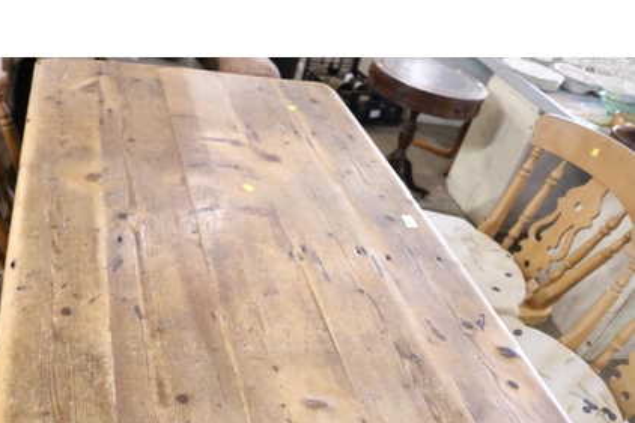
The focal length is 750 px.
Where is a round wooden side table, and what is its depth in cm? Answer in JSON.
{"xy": [425, 98], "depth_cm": 287.2}
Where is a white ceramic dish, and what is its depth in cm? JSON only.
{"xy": [536, 74], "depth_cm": 288.8}
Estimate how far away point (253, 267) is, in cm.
145.8
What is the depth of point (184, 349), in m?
1.286
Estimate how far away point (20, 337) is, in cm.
125.2
